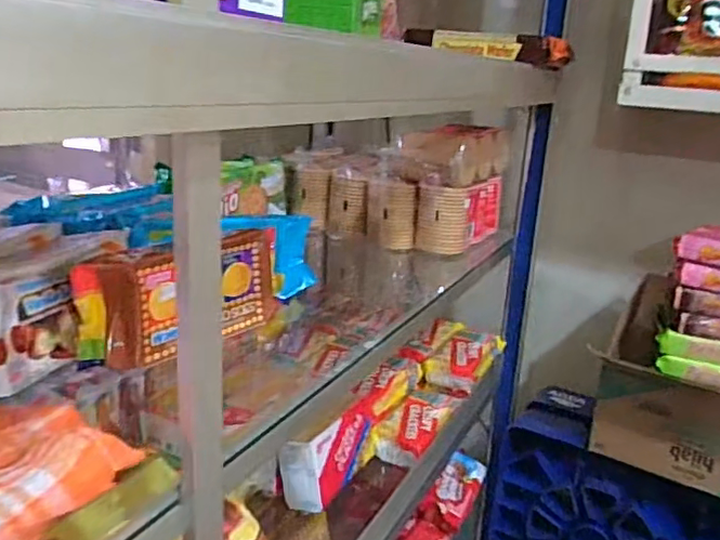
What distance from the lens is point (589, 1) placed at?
120.8cm

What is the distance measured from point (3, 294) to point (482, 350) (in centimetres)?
75.3

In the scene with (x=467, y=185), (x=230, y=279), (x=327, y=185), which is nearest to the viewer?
(x=230, y=279)

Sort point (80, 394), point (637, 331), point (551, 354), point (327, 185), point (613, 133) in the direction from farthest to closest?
point (551, 354), point (613, 133), point (637, 331), point (327, 185), point (80, 394)

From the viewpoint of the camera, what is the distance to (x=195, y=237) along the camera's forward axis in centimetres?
31.9

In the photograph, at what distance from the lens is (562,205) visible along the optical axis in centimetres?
146.2

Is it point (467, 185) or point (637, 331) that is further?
point (637, 331)

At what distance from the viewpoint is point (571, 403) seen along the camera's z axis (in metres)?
1.12

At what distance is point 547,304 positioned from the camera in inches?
61.97

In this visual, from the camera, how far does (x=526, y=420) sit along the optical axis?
110.0 centimetres

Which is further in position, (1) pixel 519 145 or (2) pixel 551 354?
(2) pixel 551 354

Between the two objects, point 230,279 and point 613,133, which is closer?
point 230,279

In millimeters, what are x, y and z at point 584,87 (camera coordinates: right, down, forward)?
(476, -389, 1270)

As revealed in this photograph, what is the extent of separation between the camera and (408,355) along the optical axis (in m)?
1.02

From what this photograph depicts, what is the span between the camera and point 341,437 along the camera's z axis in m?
0.77

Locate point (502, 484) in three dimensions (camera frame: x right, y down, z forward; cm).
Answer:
(25.9, 38.8, 111.8)

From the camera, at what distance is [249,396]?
2.840ft

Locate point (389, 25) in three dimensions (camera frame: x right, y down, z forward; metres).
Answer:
(0.050, -0.415, 1.031)

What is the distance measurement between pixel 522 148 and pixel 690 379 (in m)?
0.44

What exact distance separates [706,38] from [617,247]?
2.081ft

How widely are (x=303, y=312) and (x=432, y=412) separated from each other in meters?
0.34

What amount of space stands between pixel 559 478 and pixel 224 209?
72.0cm

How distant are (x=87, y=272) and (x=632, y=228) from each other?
117.8 centimetres
